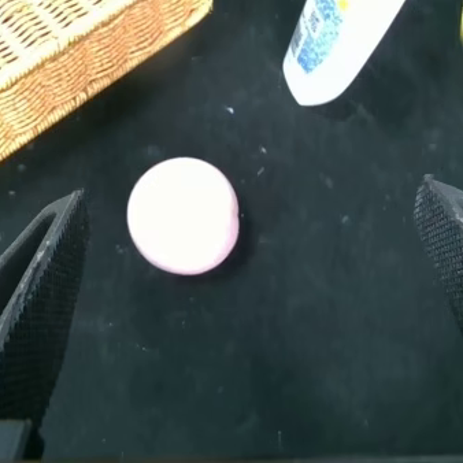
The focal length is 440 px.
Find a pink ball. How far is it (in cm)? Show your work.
Position in the image: (184, 213)
Opposite edges: (183, 158), (183, 274)
Apparent size = 274 - 158 = 116 px
True size ≈ 6.7 cm
Distance = focal length · true size / apparent size = 440 · 6.7 / 116 = 25.4 cm
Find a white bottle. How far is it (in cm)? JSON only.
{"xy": [341, 32], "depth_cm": 24.6}
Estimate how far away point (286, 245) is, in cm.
28.8
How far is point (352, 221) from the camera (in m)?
0.299
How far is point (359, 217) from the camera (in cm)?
30.0
